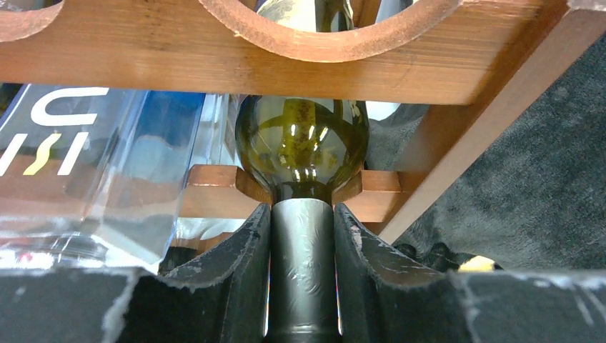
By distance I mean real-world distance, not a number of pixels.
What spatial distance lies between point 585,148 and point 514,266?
0.351 feet

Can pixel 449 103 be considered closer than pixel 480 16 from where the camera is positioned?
No

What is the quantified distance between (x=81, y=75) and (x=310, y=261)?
3.82 inches

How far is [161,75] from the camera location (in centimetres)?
9.7

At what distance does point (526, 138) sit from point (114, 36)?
221 millimetres

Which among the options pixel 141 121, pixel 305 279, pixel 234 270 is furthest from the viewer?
pixel 141 121

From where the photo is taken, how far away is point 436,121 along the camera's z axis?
0.14 m

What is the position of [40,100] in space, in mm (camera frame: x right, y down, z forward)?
(-113, -30, 129)

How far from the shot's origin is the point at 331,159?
0.13 metres

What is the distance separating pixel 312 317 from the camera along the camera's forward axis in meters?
0.10

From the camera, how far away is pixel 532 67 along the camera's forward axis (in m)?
0.09

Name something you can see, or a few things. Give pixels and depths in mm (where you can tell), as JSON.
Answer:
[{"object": "wine bottle", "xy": [301, 139], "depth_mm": 125}, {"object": "wine rack", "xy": [214, 68], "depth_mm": 95}, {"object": "clear blue-labelled bottle", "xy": [107, 164]}]

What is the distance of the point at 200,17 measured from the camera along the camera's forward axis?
0.08 metres

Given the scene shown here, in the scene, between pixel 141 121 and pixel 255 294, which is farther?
pixel 141 121

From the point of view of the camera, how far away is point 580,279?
34 mm

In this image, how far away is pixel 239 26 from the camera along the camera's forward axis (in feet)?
0.29

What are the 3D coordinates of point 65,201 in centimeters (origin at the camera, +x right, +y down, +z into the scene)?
(-8.4, 1.0, 10.6)
